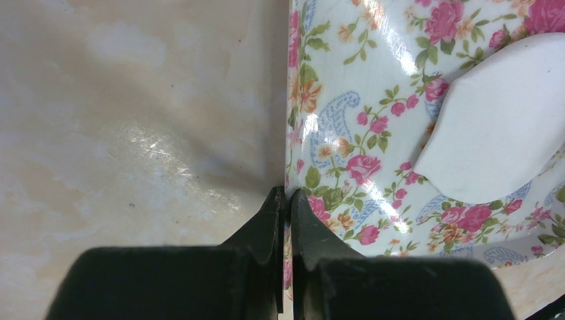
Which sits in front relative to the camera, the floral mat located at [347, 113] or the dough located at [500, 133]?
The floral mat.
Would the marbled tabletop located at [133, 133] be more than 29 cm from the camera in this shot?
No
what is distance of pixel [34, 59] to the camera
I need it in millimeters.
The depth is 99 mm.
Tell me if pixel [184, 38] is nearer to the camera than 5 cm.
No
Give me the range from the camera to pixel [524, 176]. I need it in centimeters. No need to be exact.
18 cm from the camera.
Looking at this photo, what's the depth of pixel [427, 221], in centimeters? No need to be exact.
Approximately 19 cm.
